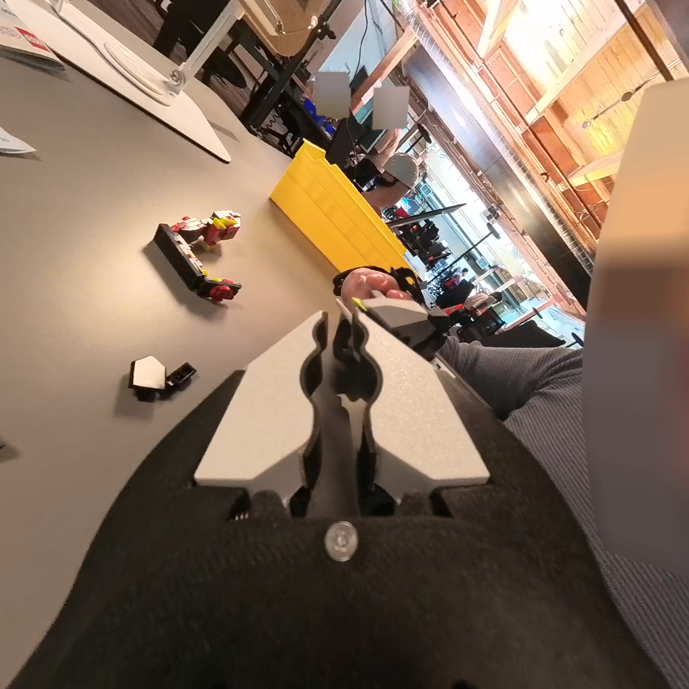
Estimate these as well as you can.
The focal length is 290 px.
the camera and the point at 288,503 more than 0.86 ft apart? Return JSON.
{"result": false}

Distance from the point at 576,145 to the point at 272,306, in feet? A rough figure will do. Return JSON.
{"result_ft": 21}

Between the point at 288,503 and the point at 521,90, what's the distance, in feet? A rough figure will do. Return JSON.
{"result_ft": 22}

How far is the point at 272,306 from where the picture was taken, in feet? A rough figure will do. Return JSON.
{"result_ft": 1}

